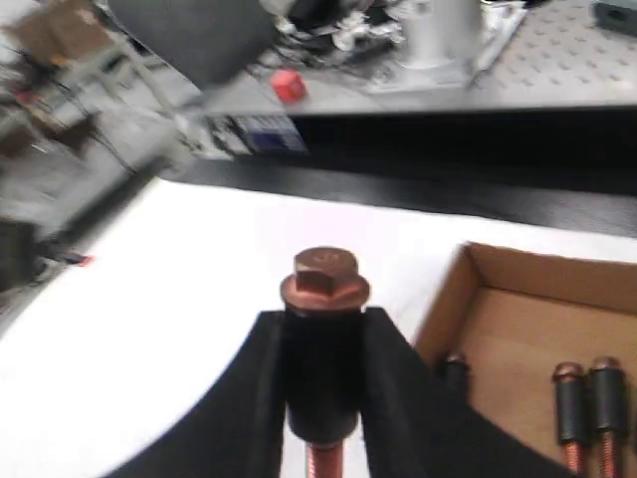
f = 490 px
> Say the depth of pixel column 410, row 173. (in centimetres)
approximately 71.0 cm
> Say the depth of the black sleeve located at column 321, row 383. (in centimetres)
approximately 10.8 cm
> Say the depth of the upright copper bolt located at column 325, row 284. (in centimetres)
approximately 10.3 cm
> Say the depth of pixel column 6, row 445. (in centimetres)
approximately 67.7 cm
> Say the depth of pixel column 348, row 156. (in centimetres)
approximately 84.4 cm
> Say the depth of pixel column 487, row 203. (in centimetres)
approximately 58.4 cm
